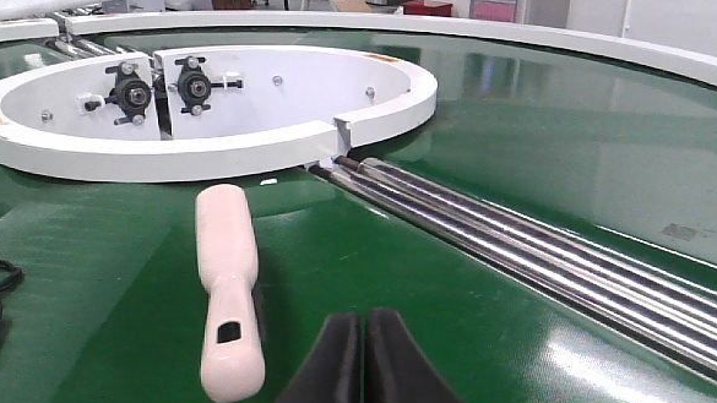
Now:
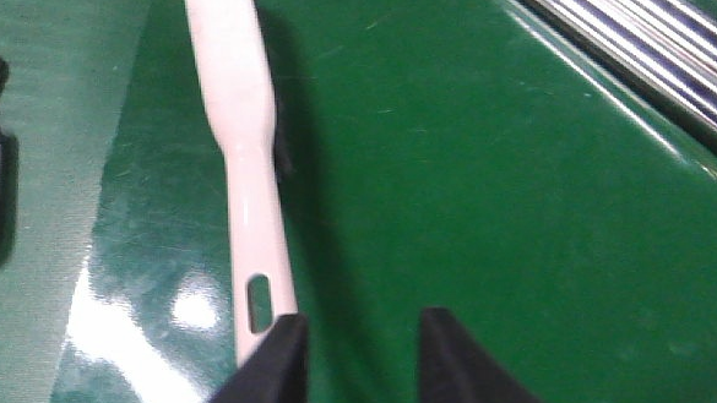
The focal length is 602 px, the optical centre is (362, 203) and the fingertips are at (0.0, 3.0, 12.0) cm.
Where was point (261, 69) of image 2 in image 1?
[250, 243]
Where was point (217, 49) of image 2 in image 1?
[215, 233]
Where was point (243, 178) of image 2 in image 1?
[224, 288]
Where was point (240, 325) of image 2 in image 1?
[208, 344]
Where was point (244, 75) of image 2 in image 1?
[235, 243]
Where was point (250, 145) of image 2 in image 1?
[233, 275]
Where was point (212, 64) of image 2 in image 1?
[209, 240]
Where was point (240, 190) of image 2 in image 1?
[220, 293]
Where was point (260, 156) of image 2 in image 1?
[241, 280]
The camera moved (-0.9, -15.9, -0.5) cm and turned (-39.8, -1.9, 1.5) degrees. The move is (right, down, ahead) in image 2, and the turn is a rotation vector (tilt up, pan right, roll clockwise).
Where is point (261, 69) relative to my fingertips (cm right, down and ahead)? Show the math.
Same point in image 1: (250, 243)
Lens distortion: small
Corrected for the turn = (250, 243) rotated by (39.8, 1.9, -1.5) degrees = (243, -229)
Parallax in y = -229 - 69 = -298 px
Pixels from centre = -229 - 203 = -432 px
Depth = (focal length · move down - pixels from centre · move ahead) / parallax = (602 · (-15.9) - (-432) · (-0.5)) / (-298) = (-9571.8 - 216) / (-298) = -9787.8 / (-298) = 32.8 cm
Right of the camera = (x - centre x) · depth / focal length = (261 - 362) · 32.8 / 602 = -5.5 cm
Down from the camera = (y - centre y) · depth / focal length = (69 - 203) · 32.8 / 602 = -7.3 cm
From the fingertips = (right, down, depth) - fingertips = (-5.5, -7.3, 32.8) - (0.0, 3.0, 12.0) = (-5.5, -10.3, 20.8) cm
Would closing now pinch that exact spot? no
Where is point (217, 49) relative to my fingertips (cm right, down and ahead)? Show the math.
Same point in image 1: (215, 233)
Lens distortion: small
Corrected for the turn = (215, 233) rotated by (39.8, 1.9, -1.5) degrees = (198, -242)
Parallax in y = -242 - 49 = -291 px
Pixels from centre = -242 - 203 = -445 px
Depth = (focal length · move down - pixels from centre · move ahead) / parallax = (602 · (-15.9) - (-445) · (-0.5)) / (-291) = (-9571.8 - 222.5) / (-291) = -9794.3 / (-291) = 33.7 cm
Right of the camera = (x - centre x) · depth / focal length = (217 - 362) · 33.7 / 602 = -8.1 cm
Down from the camera = (y - centre y) · depth / focal length = (49 - 203) · 33.7 / 602 = -8.6 cm
From the fingertips = (right, down, depth) - fingertips = (-8.1, -8.6, 33.7) - (0.0, 3.0, 12.0) = (-8.1, -11.6, 21.7) cm
Would closing now pinch that exact spot? no
